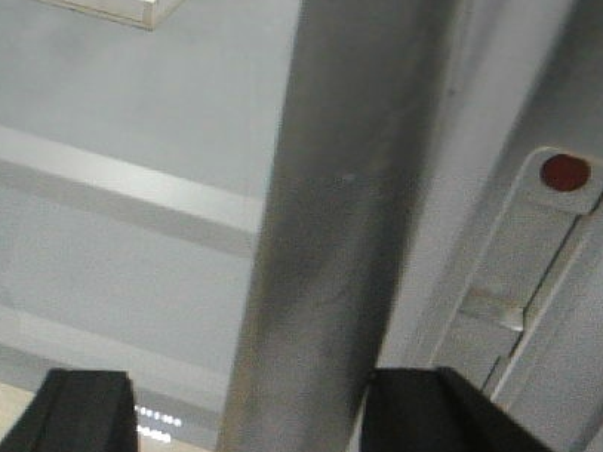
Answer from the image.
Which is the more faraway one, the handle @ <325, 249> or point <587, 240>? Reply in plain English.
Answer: Point <587, 240> is more distant.
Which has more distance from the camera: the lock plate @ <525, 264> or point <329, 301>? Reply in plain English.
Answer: The lock plate @ <525, 264>, I'd say.
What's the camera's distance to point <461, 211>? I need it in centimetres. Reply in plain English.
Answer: Roughly 28.5 cm from the viewpoint.
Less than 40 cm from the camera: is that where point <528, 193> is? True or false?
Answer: True
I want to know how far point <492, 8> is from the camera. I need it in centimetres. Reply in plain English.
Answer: I'd estimate 23.2 cm.
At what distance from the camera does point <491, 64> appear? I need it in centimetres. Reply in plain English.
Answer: It's roughly 25.5 cm from the lens.
